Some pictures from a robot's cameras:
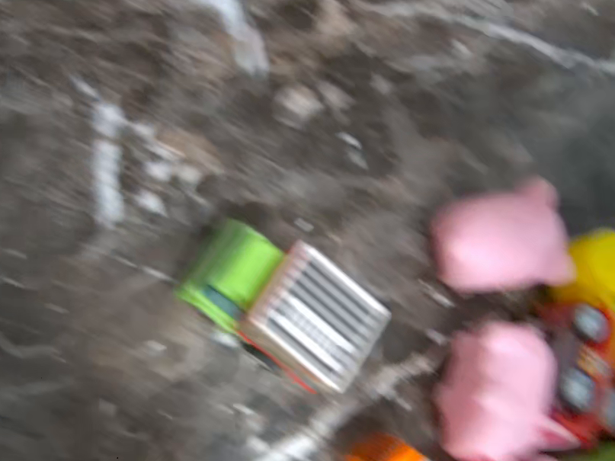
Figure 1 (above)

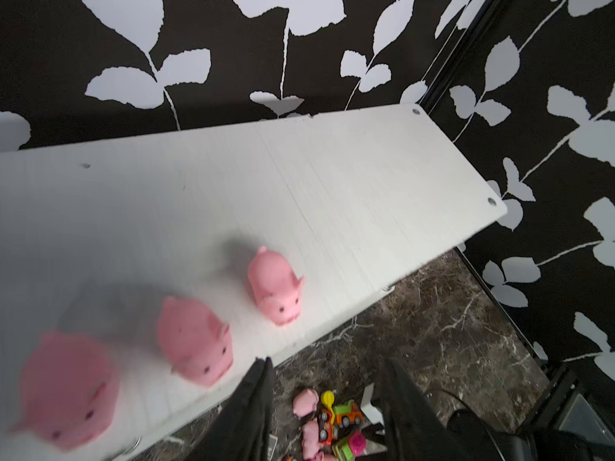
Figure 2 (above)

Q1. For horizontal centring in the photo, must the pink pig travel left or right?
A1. Right.

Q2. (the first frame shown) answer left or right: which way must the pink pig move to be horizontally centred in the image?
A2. Left.

